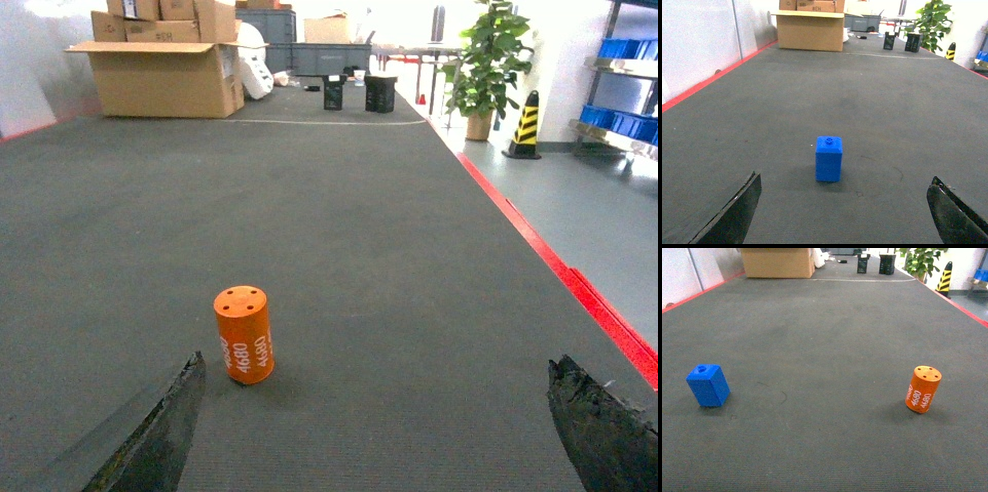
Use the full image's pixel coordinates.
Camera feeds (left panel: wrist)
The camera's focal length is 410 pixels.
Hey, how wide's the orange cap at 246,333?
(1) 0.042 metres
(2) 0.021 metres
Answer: (1) 0.042 metres
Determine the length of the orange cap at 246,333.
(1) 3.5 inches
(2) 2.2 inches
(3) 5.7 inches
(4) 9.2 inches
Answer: (1) 3.5 inches
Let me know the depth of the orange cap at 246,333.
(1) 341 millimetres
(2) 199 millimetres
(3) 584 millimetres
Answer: (1) 341 millimetres
